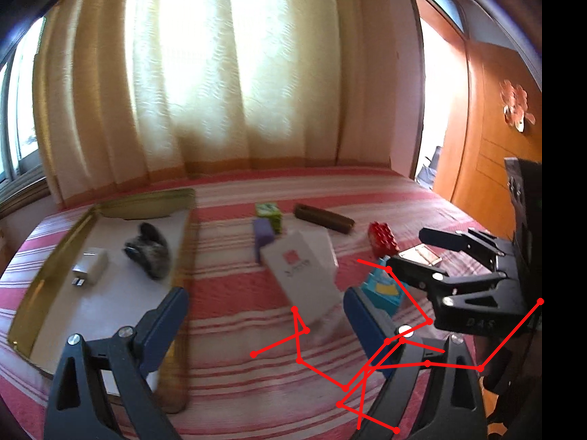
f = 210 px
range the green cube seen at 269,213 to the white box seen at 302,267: 118 mm.
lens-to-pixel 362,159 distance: 588 mm.
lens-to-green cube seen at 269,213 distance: 272 mm.
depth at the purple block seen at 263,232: 222 mm.
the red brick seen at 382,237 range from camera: 248 mm.
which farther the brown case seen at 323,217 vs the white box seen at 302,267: The brown case.
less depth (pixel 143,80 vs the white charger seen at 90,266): The white charger seen at 90,266.
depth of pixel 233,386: 120 mm.
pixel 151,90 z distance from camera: 306 mm.
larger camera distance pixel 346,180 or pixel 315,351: Pixel 346,180.
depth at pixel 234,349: 147 mm.
